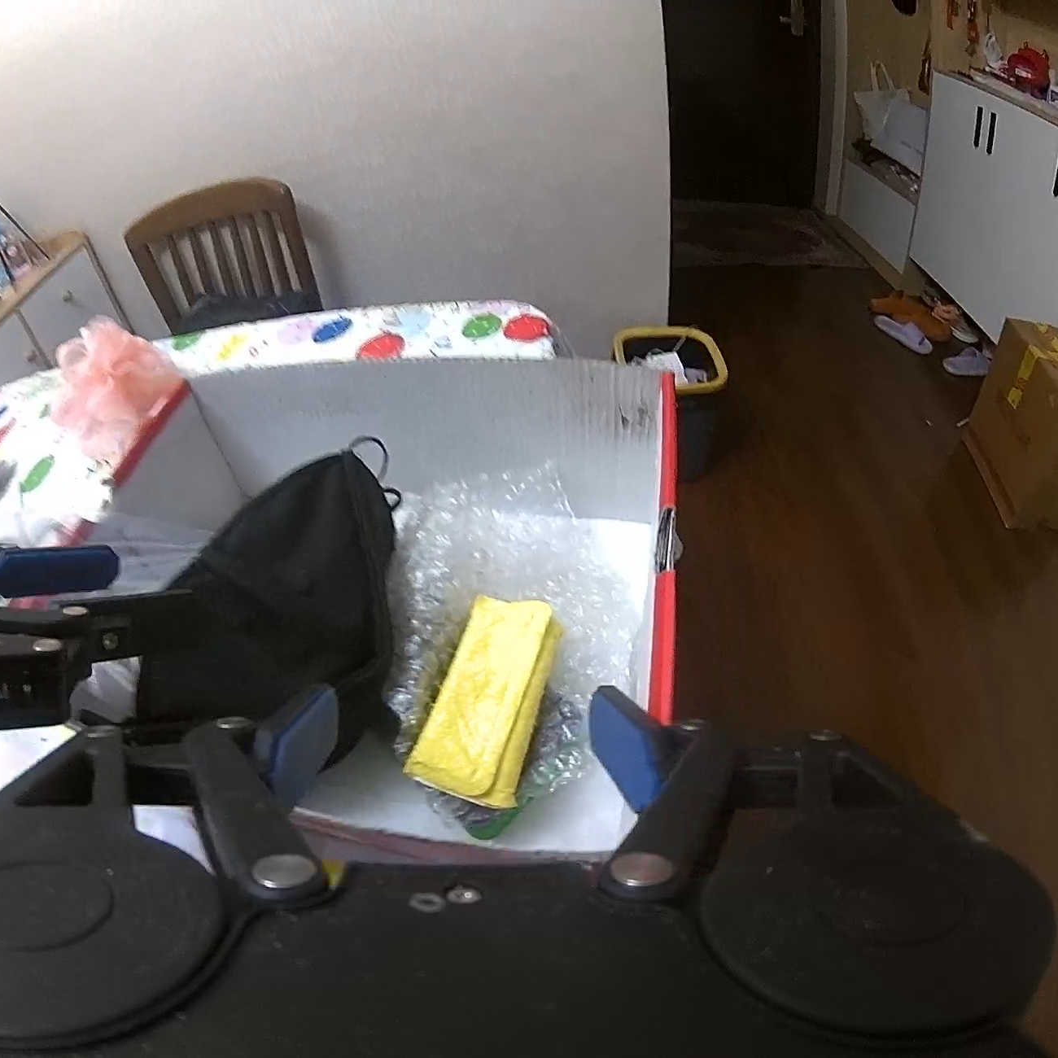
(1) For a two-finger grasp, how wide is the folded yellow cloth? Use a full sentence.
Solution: From the image, the width of the folded yellow cloth is estimated at 4.1 centimetres.
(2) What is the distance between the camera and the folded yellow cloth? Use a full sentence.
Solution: The estimated depth of the folded yellow cloth from the camera is 23.1 centimetres.
